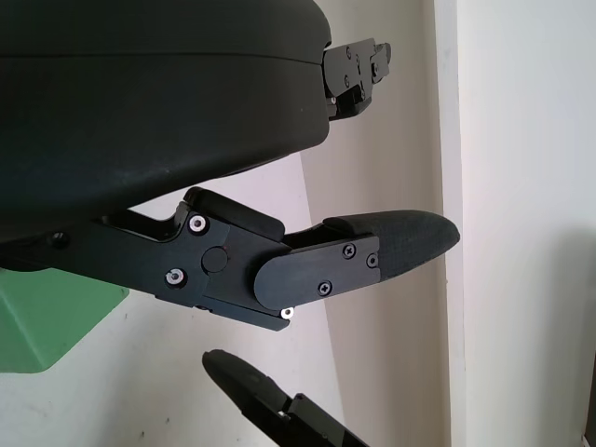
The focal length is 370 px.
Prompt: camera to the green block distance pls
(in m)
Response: 0.087m

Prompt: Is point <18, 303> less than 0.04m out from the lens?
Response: no

